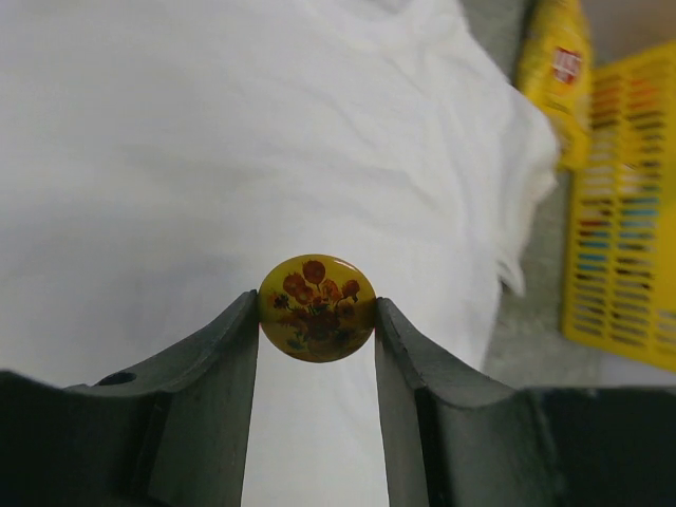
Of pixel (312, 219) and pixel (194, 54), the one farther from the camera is pixel (312, 219).
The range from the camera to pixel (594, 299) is fifty-six centimetres.
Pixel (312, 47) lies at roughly twenty-nine centimetres from the camera.
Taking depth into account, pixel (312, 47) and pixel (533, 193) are thirty-three centimetres apart.
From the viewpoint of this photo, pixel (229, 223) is twenty-six centimetres away.
